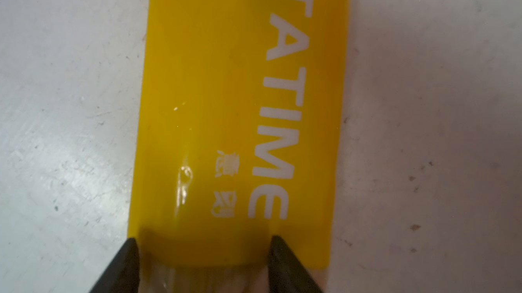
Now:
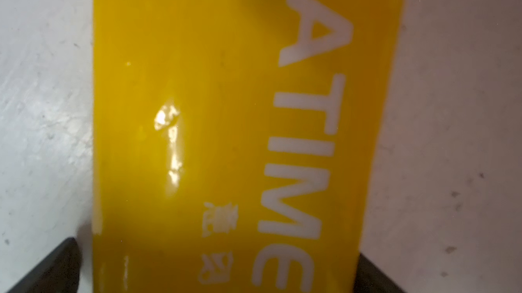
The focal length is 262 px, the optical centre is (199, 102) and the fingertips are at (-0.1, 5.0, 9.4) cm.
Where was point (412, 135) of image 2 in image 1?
[372, 130]
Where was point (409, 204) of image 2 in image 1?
[377, 185]
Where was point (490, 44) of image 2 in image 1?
[420, 64]
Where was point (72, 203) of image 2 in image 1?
[112, 175]
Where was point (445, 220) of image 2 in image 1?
[407, 200]
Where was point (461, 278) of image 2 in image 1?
[427, 253]
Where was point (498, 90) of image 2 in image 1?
[431, 97]
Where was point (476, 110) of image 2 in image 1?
[418, 112]
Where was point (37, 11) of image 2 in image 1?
[103, 34]
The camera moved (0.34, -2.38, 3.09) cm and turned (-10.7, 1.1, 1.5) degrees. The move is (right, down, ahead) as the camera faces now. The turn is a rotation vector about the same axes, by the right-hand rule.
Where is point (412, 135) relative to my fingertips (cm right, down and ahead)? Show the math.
In image 1: (372, 130)
Lens distortion: small
Without the rotation = (372, 130) rotated by (10.7, -1.1, -1.5) degrees = (365, 76)
Shift in y = 76 - 135 = -59 px
Pixels from centre = 76 - 102 = -26 px
Depth = (focal length × move down - pixels from centre × move ahead) / shift = (262 × (-2.38) - (-26) × 3.09) / (-59) = (-623.56 - (-80.34)) / (-59) = -543.22 / (-59) = 9.2 cm
Right of the camera = (x - centre x) × depth / focal length = (412 - 199) × 9.2 / 262 = 7.5 cm
Down from the camera = (y - centre y) × depth / focal length = (135 - 102) × 9.2 / 262 = 1.2 cm
From the fingertips = (right, down, depth) - fingertips = (7.5, 1.2, 9.2) - (-0.1, 5.0, 9.4) = (7.6, -3.8, -0.2) cm
Between the fingers? no
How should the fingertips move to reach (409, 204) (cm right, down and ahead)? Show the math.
In image 1: (377, 185)
Lens distortion: small
Without the rotation = (377, 185) rotated by (10.7, -1.1, -1.5) degrees = (365, 129)
Shift in y = 129 - 204 = -75 px
Pixels from centre = 129 - 102 = 27 px
Depth = (focal length × move down - pixels from centre × move ahead) / shift = (262 × (-2.38) - 27 × 3.09) / (-75) = (-623.56 - 83.43) / (-75) = -706.99 / (-75) = 9.4 cm
Right of the camera ≈ 7.6 cm
Down from the camera ≈ 3.4 cm
From the fingertips = (right, down, depth) - fingertips = (7.6, 3.4, 9.4) - (-0.1, 5.0, 9.4) = (7.7, -1.6, 0.0) cm
Between the fingers? no
